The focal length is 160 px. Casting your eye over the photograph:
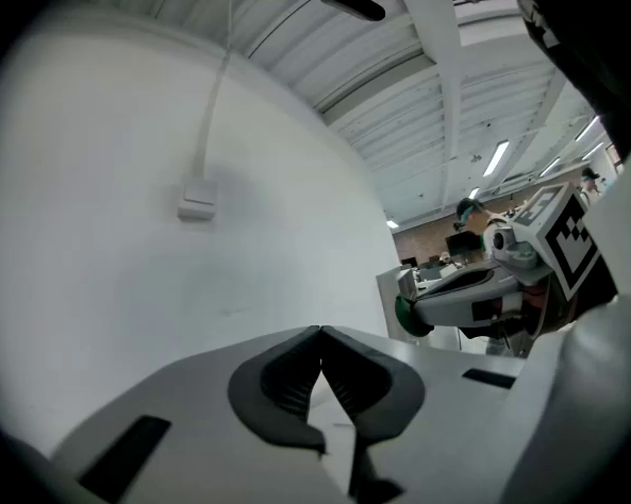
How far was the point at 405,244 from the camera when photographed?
14.967ft

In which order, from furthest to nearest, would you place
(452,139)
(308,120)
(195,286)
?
(452,139)
(308,120)
(195,286)

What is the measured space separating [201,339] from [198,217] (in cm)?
25.2

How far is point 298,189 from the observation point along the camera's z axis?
0.625m

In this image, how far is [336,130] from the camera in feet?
4.070

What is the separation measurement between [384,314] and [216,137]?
1.223m

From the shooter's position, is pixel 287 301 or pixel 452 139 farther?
pixel 452 139

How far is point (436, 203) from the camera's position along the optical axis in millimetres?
3525

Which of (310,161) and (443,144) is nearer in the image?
(310,161)

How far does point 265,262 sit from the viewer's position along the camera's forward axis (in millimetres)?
422

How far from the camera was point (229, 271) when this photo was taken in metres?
0.339

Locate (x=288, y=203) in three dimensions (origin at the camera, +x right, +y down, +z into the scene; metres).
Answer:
(-0.096, -0.174, 0.558)

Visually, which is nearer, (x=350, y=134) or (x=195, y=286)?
(x=195, y=286)

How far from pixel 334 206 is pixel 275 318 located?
0.641m

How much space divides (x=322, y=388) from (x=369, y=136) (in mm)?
2136

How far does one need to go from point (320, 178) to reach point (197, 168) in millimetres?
614

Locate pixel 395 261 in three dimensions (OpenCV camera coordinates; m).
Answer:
(0.864, 0.101, 1.625)

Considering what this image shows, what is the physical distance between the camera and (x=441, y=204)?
3629mm

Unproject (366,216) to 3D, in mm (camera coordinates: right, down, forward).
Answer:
(412, -288, 1238)

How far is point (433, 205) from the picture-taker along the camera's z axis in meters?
3.599

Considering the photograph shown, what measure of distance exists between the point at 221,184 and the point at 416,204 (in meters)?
4.126

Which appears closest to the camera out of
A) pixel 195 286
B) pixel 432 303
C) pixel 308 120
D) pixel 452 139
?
pixel 432 303

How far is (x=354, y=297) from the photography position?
0.736 meters
